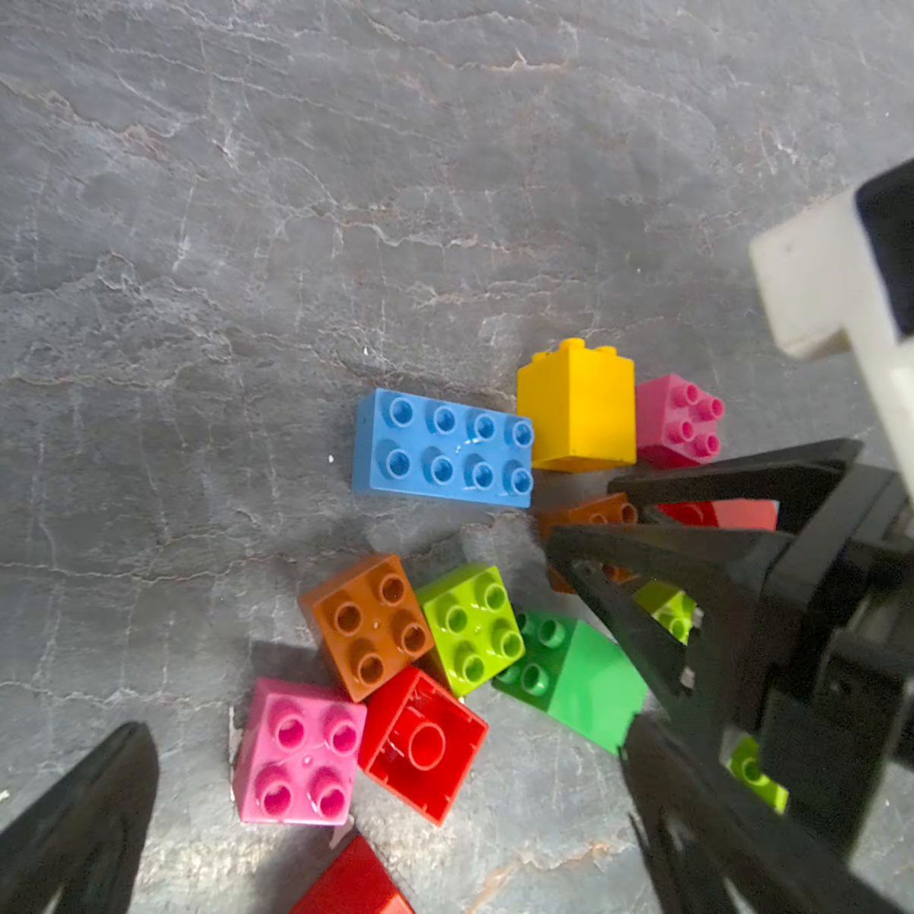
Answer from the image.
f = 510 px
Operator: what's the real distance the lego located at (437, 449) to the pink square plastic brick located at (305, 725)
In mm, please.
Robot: About 89mm apart.
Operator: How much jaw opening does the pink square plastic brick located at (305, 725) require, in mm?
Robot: My estimate is 34mm.
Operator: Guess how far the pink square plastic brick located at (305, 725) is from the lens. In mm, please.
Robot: About 144mm.
